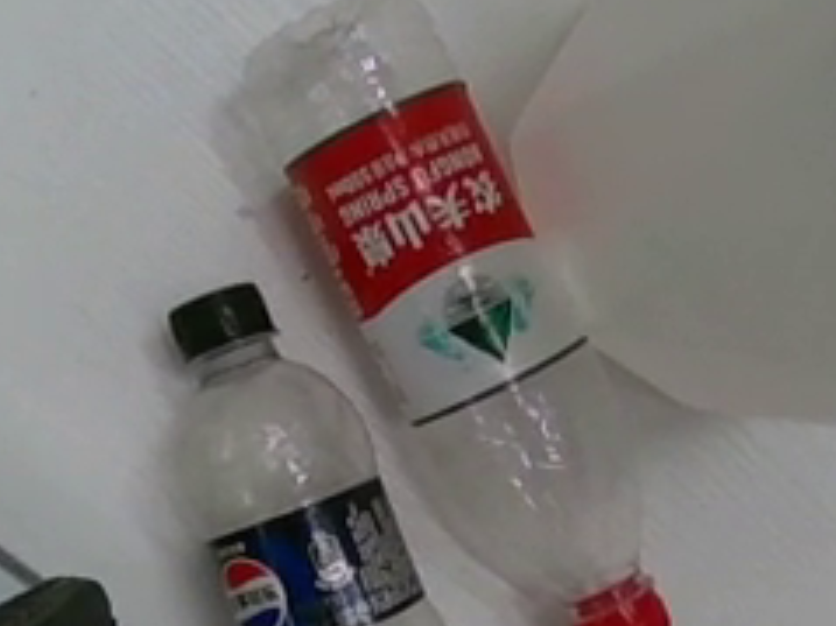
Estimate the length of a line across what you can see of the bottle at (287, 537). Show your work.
Physical span ≈ 5.5 cm
Edges: (214, 562), (390, 504)
Span in the image = √((390 - 214)² + (562 - 504)²) = 185 px
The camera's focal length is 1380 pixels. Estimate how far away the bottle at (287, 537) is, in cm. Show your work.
Distance from the camera = focal length · physical span / span in the image = 1380 · 5.5 / 185 = 41.0 cm
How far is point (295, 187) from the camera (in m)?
0.428
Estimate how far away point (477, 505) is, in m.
0.447
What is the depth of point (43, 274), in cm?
43.6
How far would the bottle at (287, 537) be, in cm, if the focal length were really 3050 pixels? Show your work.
Distance from the camera = focal length · physical span / span in the image = 3050 · 5.5 / 185 = 90.7 cm
